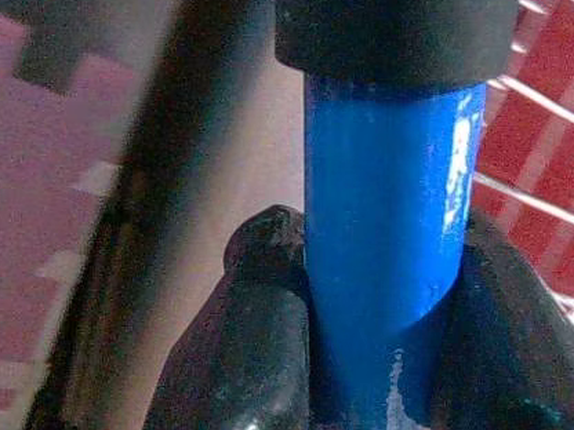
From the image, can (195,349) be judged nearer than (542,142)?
Yes

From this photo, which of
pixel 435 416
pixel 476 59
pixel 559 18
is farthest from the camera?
pixel 559 18

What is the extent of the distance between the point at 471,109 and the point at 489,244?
0.02 m

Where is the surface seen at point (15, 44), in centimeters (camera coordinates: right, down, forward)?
(-23.5, -14.9, 50.6)

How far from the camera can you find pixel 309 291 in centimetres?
7.2

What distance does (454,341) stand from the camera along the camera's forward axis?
0.230 feet

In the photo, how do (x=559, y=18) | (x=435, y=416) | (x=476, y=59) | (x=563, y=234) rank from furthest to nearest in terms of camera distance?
(x=563, y=234) > (x=559, y=18) > (x=435, y=416) > (x=476, y=59)

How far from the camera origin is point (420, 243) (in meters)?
0.06

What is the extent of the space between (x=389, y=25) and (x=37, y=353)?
26.01 inches

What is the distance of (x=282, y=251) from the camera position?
76 mm

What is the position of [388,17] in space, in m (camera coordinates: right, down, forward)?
(0.010, -0.019, 0.053)

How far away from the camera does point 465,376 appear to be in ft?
0.22

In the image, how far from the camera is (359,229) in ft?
0.21

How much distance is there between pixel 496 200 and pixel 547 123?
0.149 ft

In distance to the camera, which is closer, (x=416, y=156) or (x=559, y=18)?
(x=416, y=156)

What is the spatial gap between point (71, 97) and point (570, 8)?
0.44 meters

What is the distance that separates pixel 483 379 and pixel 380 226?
0.02m

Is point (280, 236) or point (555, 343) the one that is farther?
point (280, 236)

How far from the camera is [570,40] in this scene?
250 mm

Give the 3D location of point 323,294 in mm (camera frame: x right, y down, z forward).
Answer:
(5, 10, 70)

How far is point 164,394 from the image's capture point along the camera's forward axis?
2.45 inches

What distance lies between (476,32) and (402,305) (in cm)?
3.2

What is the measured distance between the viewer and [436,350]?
2.83 inches
